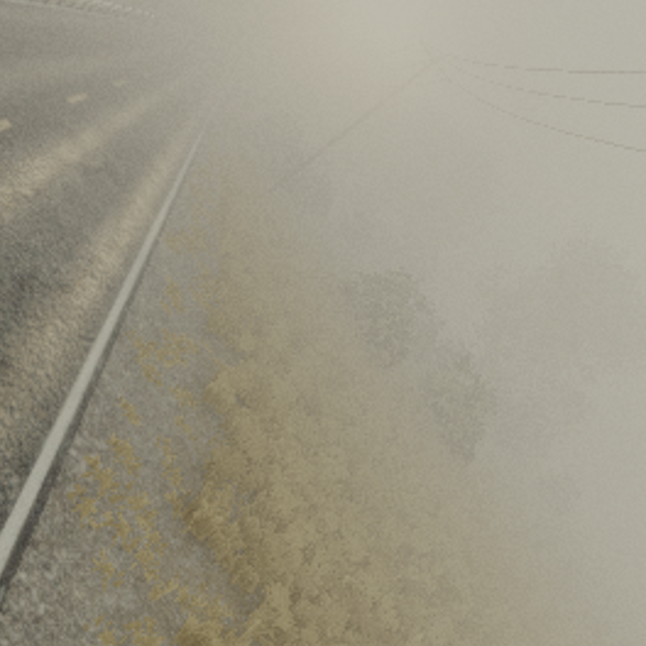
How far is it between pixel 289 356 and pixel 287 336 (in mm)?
2663

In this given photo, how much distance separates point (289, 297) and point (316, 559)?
45.7 ft

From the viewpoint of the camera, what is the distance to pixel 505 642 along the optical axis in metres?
19.8

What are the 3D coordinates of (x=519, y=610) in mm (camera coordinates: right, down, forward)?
(5484, 7581, 22549)

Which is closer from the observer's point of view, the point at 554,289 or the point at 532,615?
the point at 532,615

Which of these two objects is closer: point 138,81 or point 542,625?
point 542,625

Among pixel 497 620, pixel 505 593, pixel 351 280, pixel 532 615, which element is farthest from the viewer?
pixel 351 280

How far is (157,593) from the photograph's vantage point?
961 cm

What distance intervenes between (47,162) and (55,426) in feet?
24.9

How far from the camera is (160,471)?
1179cm

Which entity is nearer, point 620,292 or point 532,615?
point 532,615

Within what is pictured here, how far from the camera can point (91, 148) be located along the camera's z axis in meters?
19.2

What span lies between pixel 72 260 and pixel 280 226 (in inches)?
907

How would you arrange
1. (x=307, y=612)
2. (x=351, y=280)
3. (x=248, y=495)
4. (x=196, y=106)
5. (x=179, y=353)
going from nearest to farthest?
(x=307, y=612) → (x=248, y=495) → (x=179, y=353) → (x=351, y=280) → (x=196, y=106)

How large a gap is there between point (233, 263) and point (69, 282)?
33.0 feet

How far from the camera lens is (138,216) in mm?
18738

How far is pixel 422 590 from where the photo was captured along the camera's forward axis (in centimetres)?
1705

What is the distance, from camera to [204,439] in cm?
1376

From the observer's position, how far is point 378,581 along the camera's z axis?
1530 centimetres
